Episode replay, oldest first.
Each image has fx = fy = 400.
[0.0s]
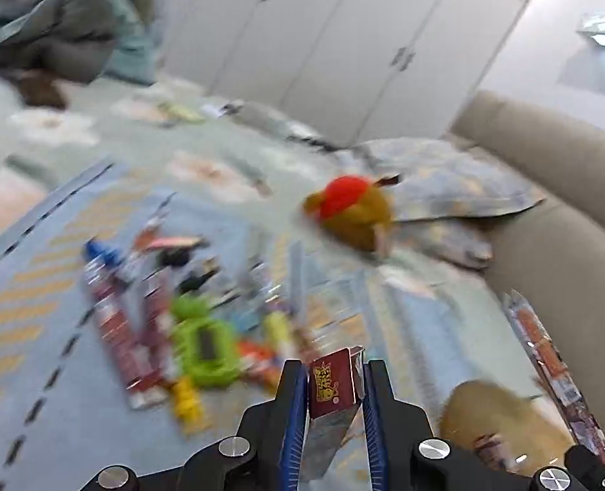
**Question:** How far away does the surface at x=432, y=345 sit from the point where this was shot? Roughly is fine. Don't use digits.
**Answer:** sixty-two centimetres

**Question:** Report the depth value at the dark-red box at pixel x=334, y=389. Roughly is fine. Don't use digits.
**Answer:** eleven centimetres

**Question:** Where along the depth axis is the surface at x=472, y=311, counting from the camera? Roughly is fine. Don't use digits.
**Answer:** eighty-three centimetres

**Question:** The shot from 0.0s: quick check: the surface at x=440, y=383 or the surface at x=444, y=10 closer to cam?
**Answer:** the surface at x=440, y=383

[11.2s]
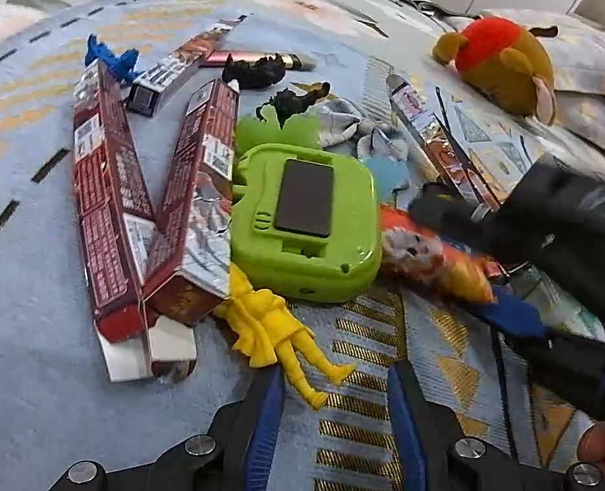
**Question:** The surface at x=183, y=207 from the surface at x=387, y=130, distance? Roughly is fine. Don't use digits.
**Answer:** seventeen centimetres

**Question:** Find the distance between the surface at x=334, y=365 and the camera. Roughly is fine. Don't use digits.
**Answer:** thirteen centimetres

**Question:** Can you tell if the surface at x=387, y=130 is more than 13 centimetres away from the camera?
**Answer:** yes

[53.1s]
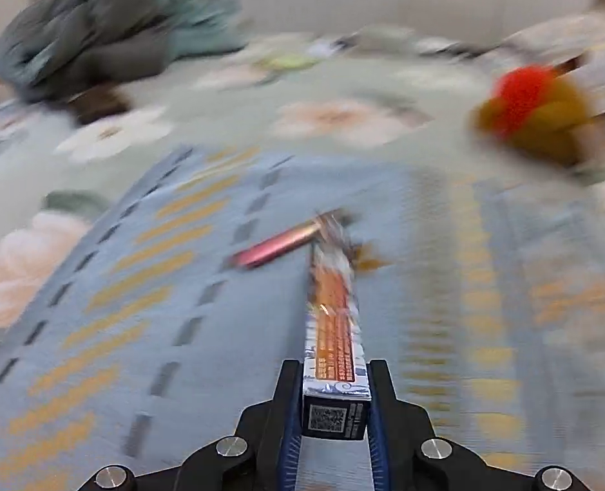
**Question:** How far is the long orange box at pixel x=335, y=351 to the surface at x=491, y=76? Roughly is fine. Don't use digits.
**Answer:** one hundred four centimetres

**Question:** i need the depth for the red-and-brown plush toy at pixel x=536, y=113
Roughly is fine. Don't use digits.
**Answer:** forty-three centimetres

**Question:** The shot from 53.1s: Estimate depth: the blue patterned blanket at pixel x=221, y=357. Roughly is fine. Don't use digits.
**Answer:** twenty-four centimetres

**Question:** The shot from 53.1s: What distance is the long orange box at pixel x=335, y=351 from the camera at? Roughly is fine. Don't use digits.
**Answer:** twelve centimetres

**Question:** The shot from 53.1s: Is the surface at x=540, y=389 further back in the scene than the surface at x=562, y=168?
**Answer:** no

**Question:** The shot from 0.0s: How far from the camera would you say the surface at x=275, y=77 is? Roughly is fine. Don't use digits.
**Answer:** two hundred seventeen centimetres

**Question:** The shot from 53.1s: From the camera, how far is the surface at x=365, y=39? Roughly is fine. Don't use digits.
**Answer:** one hundred one centimetres

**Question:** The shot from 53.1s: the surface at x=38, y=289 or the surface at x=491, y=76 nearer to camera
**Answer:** the surface at x=38, y=289

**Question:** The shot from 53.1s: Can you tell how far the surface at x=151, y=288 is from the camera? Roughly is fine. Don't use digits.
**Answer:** twenty-nine centimetres

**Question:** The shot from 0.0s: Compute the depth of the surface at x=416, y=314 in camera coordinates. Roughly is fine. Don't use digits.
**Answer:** sixty-nine centimetres

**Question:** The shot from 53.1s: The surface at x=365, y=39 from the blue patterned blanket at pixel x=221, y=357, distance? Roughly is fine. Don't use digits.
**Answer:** one hundred four centimetres

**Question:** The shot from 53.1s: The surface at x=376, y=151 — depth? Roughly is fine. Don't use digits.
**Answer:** forty-eight centimetres

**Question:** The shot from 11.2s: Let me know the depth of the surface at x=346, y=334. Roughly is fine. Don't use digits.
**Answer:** fifteen centimetres

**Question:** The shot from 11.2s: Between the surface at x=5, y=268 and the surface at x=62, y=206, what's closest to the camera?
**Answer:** the surface at x=5, y=268

